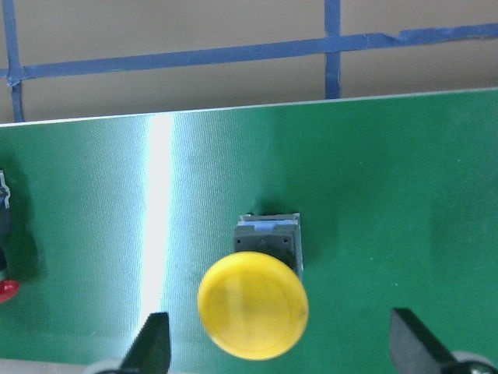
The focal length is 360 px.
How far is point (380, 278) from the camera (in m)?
0.185
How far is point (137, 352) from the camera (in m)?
0.114
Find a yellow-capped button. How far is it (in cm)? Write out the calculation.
Pixel: (251, 300)
Opposite edges: (198, 305), (307, 305)
Size in the image = 307 - 198 = 109 px
Physical size: about 4.8 cm
Depth = focal length * physical size / size in the image = 360 * 4.8 / 109 = 15.9 cm
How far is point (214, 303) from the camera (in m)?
0.155
